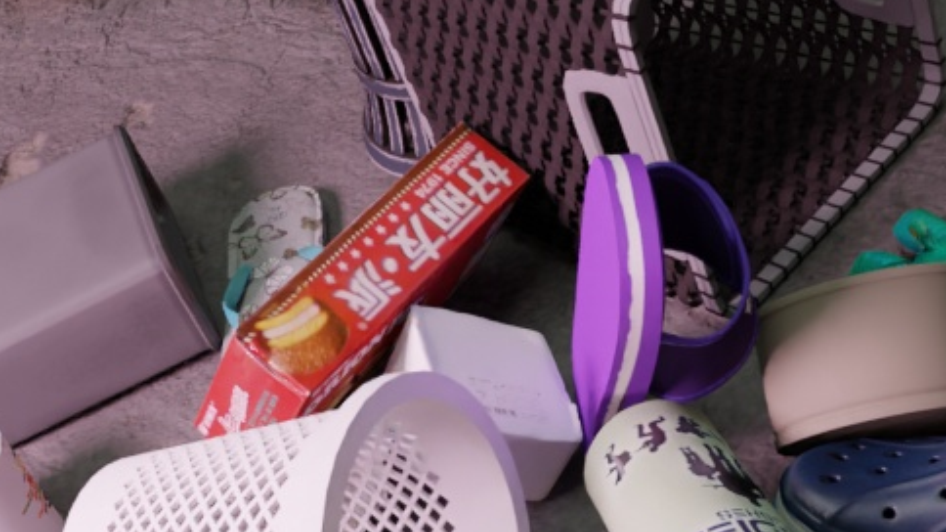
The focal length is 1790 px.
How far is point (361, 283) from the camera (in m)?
1.072
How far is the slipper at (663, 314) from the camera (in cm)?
94.9
